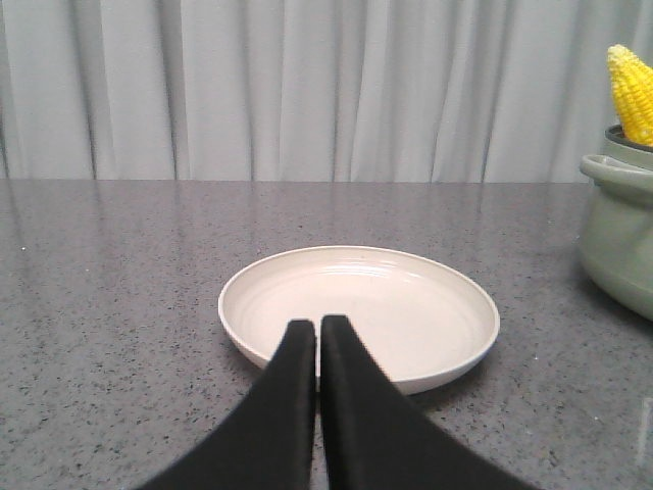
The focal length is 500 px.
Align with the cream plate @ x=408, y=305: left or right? right
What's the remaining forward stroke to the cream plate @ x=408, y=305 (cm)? 24.6
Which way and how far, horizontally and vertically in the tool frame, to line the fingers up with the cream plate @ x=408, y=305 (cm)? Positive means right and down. [7.8, 13.6]
